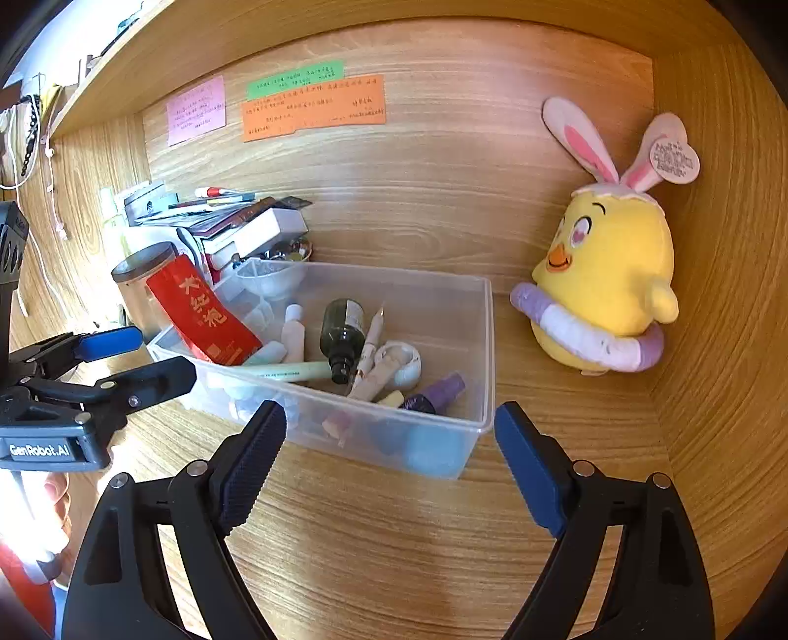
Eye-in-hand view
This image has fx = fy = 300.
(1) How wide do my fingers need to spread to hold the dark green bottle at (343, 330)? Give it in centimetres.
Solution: Something like 3.9 centimetres.
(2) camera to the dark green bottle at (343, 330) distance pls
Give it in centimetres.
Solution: I'd say 25.4 centimetres.
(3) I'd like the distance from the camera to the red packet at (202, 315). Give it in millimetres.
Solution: Around 238 millimetres.
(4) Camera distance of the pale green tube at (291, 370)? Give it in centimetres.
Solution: About 23.8 centimetres from the camera.
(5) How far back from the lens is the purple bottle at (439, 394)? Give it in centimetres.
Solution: Its depth is about 22.1 centimetres.
